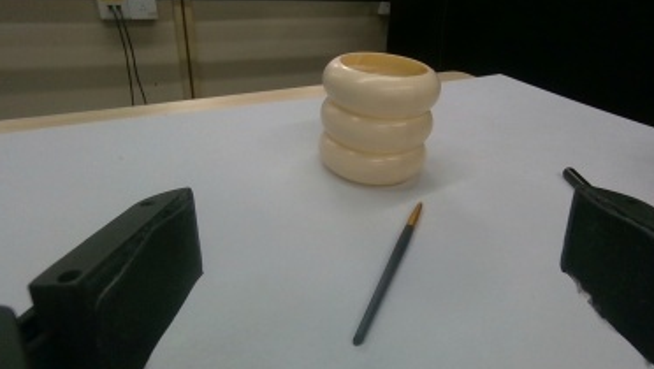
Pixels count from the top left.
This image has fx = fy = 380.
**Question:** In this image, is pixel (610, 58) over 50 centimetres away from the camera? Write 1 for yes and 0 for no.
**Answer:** 1

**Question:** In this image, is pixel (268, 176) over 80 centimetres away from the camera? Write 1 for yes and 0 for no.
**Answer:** 0

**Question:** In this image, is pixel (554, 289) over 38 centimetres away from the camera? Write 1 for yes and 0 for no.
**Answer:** 0

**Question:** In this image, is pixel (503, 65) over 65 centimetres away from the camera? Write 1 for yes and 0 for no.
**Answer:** 1

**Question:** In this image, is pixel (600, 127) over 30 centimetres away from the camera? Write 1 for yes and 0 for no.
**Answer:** 1

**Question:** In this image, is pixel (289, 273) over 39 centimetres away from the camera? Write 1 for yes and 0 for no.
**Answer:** 0

